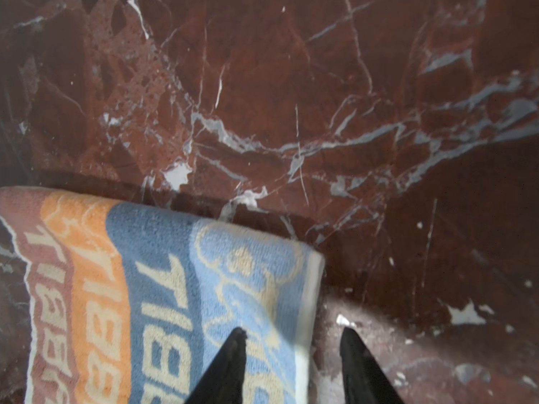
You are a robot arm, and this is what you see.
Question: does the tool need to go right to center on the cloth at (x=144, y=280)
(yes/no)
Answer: no

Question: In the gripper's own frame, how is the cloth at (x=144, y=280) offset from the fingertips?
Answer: left: 89 mm, down: 23 mm and forward: 54 mm

